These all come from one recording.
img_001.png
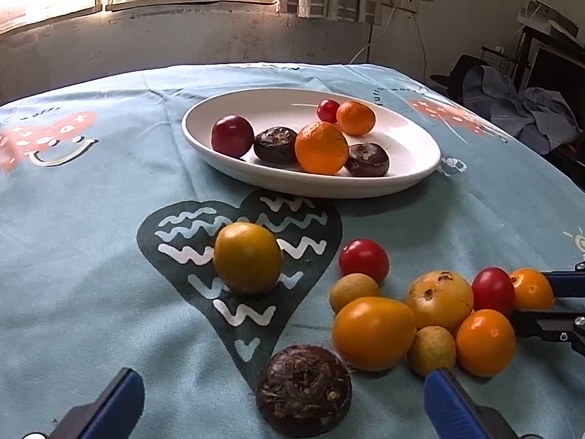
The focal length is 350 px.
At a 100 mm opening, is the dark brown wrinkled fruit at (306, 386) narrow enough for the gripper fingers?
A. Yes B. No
A. Yes
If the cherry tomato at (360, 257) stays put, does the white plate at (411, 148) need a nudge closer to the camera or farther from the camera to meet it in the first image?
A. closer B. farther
A. closer
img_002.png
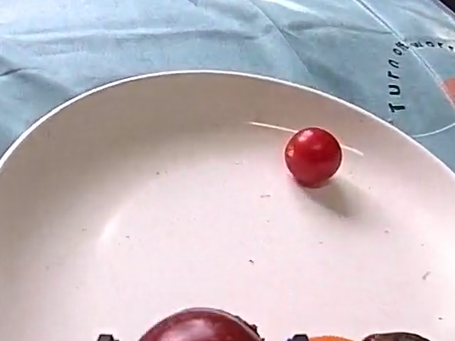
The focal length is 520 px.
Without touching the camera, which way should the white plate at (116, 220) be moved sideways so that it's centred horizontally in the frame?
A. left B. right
B. right
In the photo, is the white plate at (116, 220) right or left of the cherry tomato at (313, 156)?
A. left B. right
A. left
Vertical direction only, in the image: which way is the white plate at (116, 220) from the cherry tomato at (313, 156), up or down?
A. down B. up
A. down
